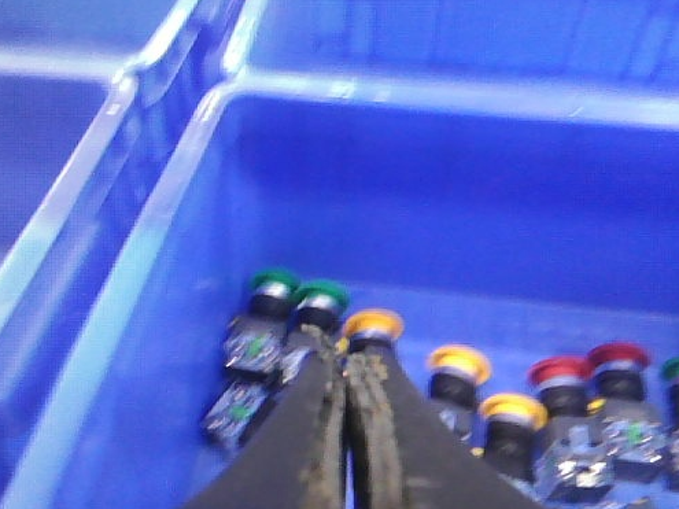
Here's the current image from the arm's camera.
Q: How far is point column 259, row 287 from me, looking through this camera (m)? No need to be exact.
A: Roughly 0.45 m from the viewpoint.
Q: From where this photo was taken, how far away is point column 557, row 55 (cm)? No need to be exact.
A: It's 68 cm away.
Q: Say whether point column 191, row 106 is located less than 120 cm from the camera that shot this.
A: yep
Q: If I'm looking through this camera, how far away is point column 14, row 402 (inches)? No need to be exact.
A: Close to 11 in.
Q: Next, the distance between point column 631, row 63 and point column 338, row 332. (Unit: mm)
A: Just about 449 mm.
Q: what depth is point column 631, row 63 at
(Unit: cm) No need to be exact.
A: Somewhere near 68 cm.
